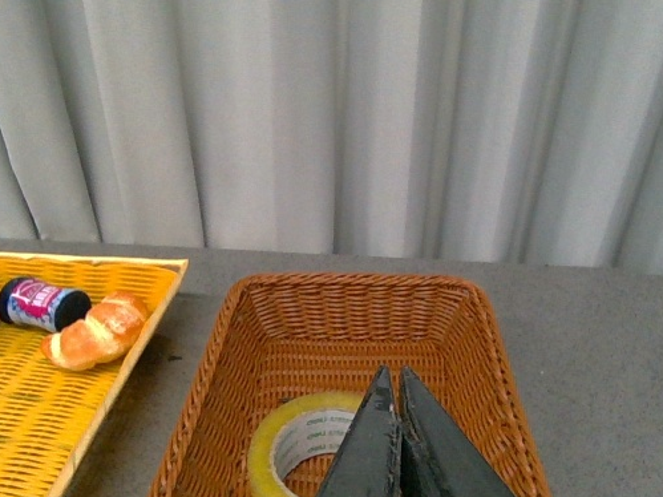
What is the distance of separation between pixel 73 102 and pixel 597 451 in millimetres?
667

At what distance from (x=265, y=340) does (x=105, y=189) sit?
33.4 cm

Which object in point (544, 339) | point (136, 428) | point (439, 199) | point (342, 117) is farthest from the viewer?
point (439, 199)

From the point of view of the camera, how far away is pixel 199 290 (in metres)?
0.625

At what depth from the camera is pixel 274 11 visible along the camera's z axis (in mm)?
546

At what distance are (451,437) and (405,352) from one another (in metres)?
0.438

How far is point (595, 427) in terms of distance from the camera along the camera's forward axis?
444 millimetres

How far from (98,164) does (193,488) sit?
0.473m

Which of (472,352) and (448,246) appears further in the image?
(448,246)

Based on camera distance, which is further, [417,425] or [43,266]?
[43,266]

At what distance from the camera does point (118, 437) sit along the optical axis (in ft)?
1.423

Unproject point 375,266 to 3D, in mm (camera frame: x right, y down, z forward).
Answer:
(56, 23, 682)

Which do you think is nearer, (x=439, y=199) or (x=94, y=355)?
(x=94, y=355)

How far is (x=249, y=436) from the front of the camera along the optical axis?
424 mm

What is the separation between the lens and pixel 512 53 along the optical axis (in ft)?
1.853

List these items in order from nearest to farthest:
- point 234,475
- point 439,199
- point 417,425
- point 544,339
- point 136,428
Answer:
point 417,425
point 234,475
point 136,428
point 544,339
point 439,199

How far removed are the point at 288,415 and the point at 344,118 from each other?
0.383 m

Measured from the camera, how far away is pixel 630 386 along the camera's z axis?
48.7 cm

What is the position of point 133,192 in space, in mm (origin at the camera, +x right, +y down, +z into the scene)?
(-248, -70, 666)

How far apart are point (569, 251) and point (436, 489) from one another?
0.676 metres

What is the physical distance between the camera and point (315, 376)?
1.565 ft

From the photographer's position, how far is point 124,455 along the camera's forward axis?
419mm

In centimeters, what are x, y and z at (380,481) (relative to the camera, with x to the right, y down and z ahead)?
(0.7, 3.1, 7.0)
